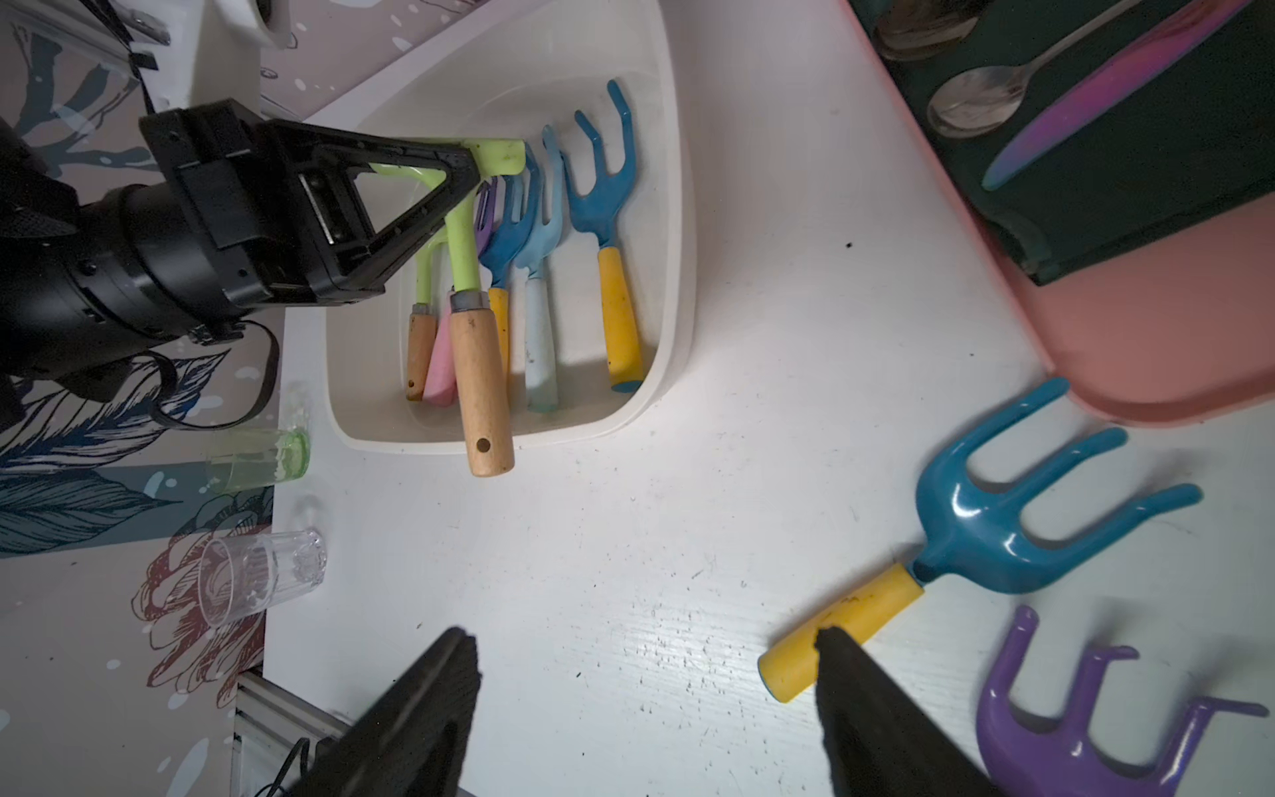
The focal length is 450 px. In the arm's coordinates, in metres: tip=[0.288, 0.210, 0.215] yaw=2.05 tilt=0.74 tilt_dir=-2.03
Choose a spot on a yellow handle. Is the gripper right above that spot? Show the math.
Yellow handle: pixel (619, 317)
Where the gripper would land: (802, 519)
Error right in the image ~ -0.115 m
Error up in the image ~ 0.127 m
Image right, in the arm's axes = (cos(yaw), sin(yaw)) = (cos(2.05), sin(2.05)) = (-0.461, 0.887)
Image up, in the arm's axes = (-sin(yaw), cos(yaw)) = (-0.887, -0.461)
Move = error right * image right + error up * image up = -0.115 * (-0.461, 0.887) + 0.127 * (-0.887, -0.461) = (-0.060, -0.161) m
New position = tip + move = (0.288, 0.210) + (-0.060, -0.161) = (0.228, 0.049) m
Length of the move = sqrt((-0.060)**2 + (-0.161)**2) = 0.172 m
Lined up (within 0.02 m)? 0.172 >= 0.02, so no
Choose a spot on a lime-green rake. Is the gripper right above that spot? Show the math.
Lime-green rake: pixel (477, 372)
Where the gripper would land: (802, 519)
Error right in the image ~ -0.133 m
Error up in the image ~ 0.075 m
Image right, in the arm's axes = (cos(yaw), sin(yaw)) = (cos(2.05), sin(2.05)) = (-0.461, 0.887)
Image up, in the arm's axes = (-sin(yaw), cos(yaw)) = (-0.887, -0.461)
Move = error right * image right + error up * image up = -0.133 * (-0.461, 0.887) + 0.075 * (-0.887, -0.461) = (-0.005, -0.153) m
New position = tip + move = (0.288, 0.210) + (-0.005, -0.153) = (0.283, 0.057) m
Length of the move = sqrt((-0.005)**2 + (-0.153)**2) = 0.153 m
Lined up (within 0.02 m)? 0.153 >= 0.02, so no
